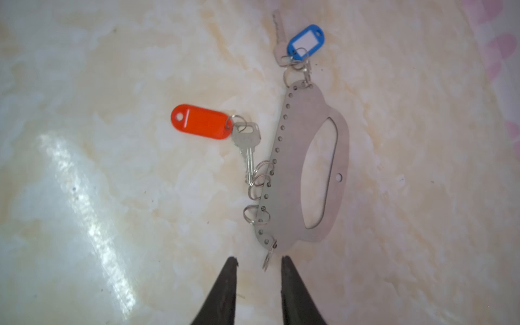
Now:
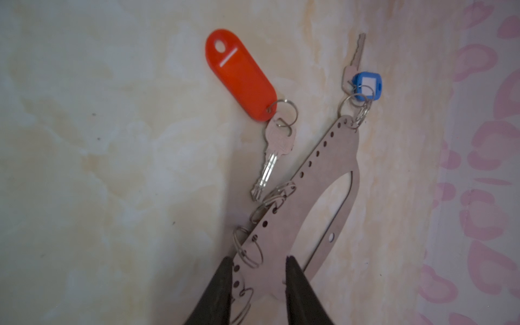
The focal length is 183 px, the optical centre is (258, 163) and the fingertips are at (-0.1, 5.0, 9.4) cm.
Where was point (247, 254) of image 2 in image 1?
[263, 220]
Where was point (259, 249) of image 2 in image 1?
[269, 214]
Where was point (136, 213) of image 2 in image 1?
[186, 226]
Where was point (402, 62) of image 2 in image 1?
out of view
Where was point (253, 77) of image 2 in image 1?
[206, 117]
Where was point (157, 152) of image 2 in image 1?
[179, 191]
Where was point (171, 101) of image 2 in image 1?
[172, 163]
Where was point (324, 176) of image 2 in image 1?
[300, 139]
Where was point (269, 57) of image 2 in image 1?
[211, 95]
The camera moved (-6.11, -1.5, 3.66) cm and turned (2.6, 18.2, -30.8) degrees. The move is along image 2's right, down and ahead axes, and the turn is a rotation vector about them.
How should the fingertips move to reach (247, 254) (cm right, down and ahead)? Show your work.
In image 1: (263, 220)
Lens distortion: small
Without the rotation = (263, 220) rotated by (-2.6, -18.2, 30.8) degrees = (170, 211)
Parallax in x = 170 - 247 = -77 px
Pixels from centre = 170 - 258 = -88 px
Depth = (focal length * move right - pixels from centre * move ahead) / parallax = (183 * (-6.11) - (-88) * 3.66) / (-77) = (-1118.13 - (-322.08)) / (-77) = -796.05 / (-77) = 10.3 cm
Right of the camera: about -0.6 cm
Down from the camera: about 4.9 cm
From the fingertips = (right, down, depth) - fingertips = (-0.6, 4.9, 10.3) - (-0.1, 5.0, 9.4) = (-0.5, -0.1, 0.9) cm
Between the fingers? maybe
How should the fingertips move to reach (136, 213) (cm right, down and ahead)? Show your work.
In image 1: (186, 226)
Lens distortion: small
Without the rotation = (186, 226) rotated by (-2.6, -18.2, 30.8) degrees = (74, 176)
Parallax in x = 74 - 136 = -62 px
Pixels from centre = 74 - 258 = -184 px
Depth = (focal length * move right - pixels from centre * move ahead) / parallax = (183 * (-6.11) - (-184) * 3.66) / (-62) = (-1118.13 - (-673.44)) / (-62) = -444.69 / (-62) = 7.2 cm
Right of the camera = (x - centre x) * depth / focal length = (136 - 258) * 7.2 / 183 = -4.8 cm
Down from the camera = (y - centre y) * depth / focal length = (213 - 163) * 7.2 / 183 = 2.0 cm
From the fingertips = (right, down, depth) - fingertips = (-4.8, 2.0, 7.2) - (-0.1, 5.0, 9.4) = (-4.7, -3.0, -2.2) cm
Between the fingers? no
